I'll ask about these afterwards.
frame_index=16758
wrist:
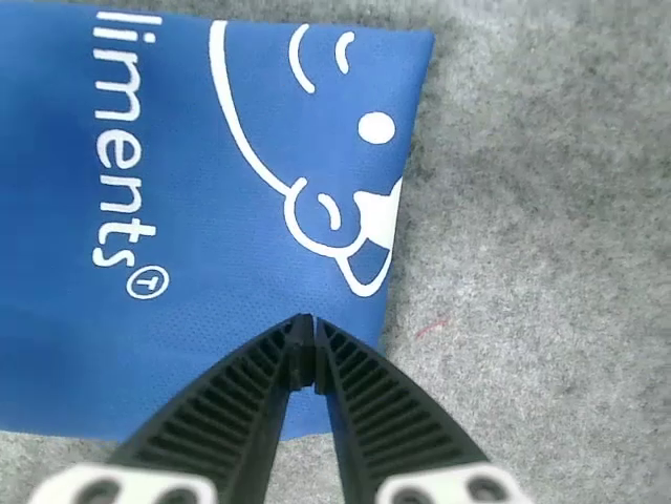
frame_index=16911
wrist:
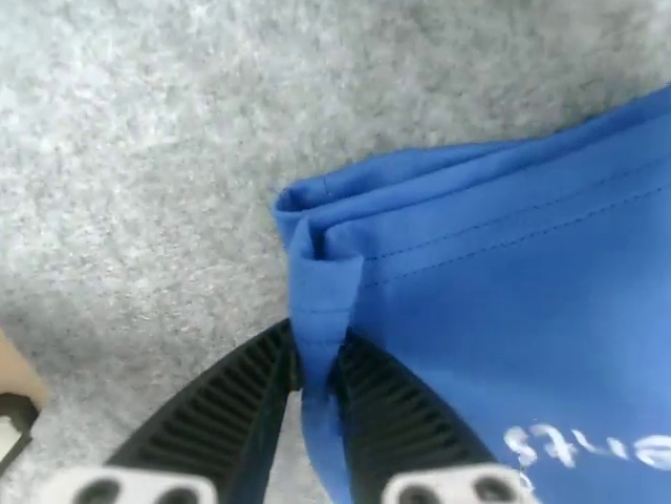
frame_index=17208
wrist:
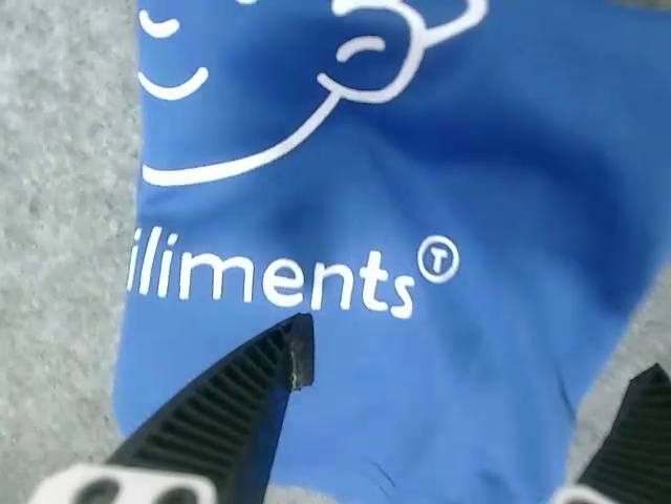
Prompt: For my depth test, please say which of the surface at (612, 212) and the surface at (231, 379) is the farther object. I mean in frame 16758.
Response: The surface at (612, 212)

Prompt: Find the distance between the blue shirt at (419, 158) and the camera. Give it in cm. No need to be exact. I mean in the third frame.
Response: ~15 centimeters

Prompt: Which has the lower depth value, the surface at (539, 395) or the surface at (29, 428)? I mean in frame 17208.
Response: The surface at (539, 395)

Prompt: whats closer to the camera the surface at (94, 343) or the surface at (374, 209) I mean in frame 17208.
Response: The surface at (374, 209)

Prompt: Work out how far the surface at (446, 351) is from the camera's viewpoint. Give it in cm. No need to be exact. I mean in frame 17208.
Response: ~16 centimeters

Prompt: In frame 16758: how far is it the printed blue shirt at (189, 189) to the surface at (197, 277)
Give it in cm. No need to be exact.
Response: ~3 centimeters

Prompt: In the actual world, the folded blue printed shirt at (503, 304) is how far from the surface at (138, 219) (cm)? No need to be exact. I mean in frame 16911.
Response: ~11 centimeters

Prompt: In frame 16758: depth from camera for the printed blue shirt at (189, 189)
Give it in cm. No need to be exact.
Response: ~17 centimeters

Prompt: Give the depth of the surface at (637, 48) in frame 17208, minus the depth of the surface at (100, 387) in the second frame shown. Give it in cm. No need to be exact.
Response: -3 centimeters

